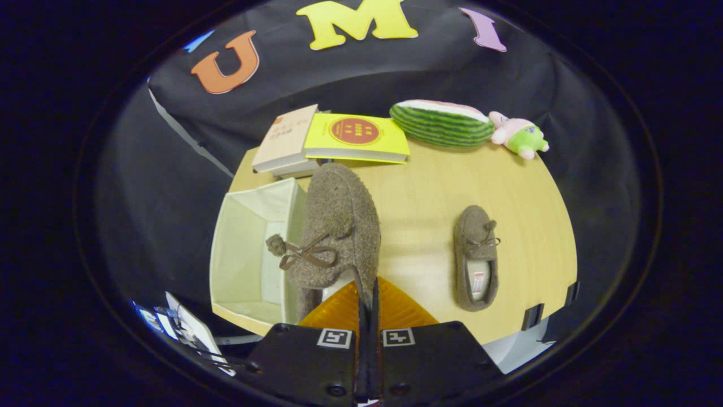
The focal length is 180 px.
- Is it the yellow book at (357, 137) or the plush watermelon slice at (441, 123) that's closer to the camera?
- That would be the plush watermelon slice.
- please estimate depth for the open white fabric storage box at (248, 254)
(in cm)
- It's roughly 38.4 cm from the lens.
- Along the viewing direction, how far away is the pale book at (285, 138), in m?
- 0.457 m or so.
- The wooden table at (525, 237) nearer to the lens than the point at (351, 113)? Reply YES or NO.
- YES.
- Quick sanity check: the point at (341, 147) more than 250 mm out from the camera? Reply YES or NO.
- YES.
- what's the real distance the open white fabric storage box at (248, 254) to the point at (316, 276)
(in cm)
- approx 37.1 cm
